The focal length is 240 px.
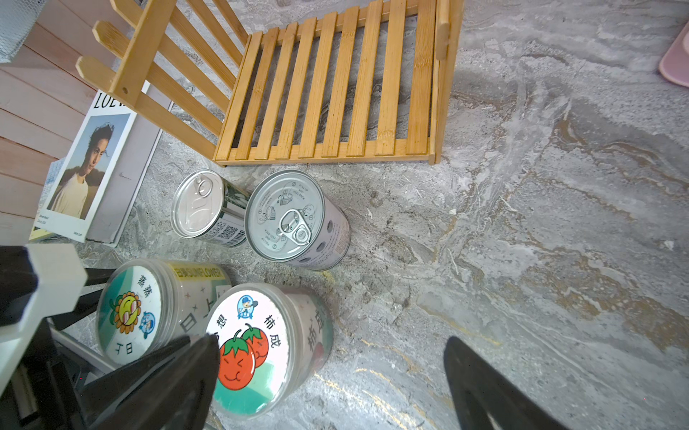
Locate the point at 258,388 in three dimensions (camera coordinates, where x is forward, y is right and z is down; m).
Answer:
(0.164, -0.049, 0.112)

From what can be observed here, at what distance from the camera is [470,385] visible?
0.082 meters

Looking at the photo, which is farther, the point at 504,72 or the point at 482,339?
the point at 504,72

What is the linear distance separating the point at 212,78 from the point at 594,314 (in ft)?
1.847

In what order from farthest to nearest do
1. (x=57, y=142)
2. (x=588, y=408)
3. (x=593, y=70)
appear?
(x=57, y=142)
(x=593, y=70)
(x=588, y=408)

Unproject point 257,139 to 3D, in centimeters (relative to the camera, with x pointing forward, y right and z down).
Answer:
(33.6, -10.1, -9.5)

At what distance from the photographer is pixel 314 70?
0.315 m

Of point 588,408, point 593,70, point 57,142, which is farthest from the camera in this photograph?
point 57,142

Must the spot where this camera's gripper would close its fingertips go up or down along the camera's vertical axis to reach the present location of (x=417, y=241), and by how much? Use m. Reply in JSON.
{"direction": "up", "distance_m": 0.024}

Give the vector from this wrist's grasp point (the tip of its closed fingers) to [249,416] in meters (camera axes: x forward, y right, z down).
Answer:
(0.066, -0.055, 0.078)

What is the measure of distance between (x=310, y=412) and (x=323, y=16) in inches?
19.12

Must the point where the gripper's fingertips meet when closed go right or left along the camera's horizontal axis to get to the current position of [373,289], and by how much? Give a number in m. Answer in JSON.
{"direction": "right", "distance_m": 0.042}

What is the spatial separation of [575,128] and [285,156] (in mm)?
289

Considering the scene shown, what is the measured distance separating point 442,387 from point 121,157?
0.518 m

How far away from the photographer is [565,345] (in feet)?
0.597

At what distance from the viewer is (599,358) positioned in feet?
0.572

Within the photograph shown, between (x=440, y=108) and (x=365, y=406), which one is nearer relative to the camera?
(x=440, y=108)

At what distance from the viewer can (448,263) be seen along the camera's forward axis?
0.733 feet

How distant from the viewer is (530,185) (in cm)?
21.7

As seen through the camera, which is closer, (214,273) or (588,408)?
(588,408)

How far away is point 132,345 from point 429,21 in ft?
1.388

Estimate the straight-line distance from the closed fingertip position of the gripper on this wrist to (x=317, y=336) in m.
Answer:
0.117

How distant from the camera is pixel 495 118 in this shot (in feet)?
0.800

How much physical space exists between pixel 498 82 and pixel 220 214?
32.1 cm

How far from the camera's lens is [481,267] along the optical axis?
0.702 ft

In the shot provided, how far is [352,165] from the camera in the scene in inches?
11.20

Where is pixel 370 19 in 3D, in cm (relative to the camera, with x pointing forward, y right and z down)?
(30.8, 5.2, -23.1)
